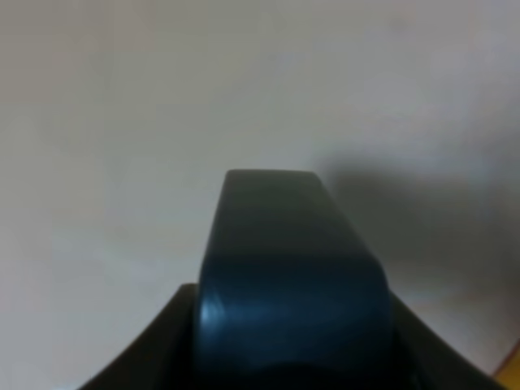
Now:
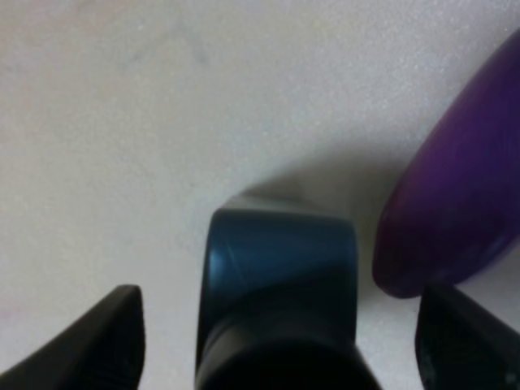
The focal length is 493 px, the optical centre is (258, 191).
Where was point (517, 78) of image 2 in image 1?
out of view
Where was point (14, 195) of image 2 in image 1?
out of view
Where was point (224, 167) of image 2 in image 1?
out of view
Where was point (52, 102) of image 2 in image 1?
out of view
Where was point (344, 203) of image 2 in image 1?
out of view
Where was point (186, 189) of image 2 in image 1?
out of view
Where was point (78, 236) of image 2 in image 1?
out of view
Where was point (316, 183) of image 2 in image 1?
out of view
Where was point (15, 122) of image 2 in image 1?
out of view
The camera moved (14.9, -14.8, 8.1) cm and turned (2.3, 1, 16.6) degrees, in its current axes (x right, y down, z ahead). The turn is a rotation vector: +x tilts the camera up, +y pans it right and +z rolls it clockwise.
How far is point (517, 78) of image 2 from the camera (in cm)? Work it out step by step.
Same point in image 1: out of view, so can't triangulate
Estimated depth ~ 13.0 cm
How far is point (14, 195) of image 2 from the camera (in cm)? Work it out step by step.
Same point in image 1: out of view, so can't triangulate
Estimated depth ~ 19.1 cm
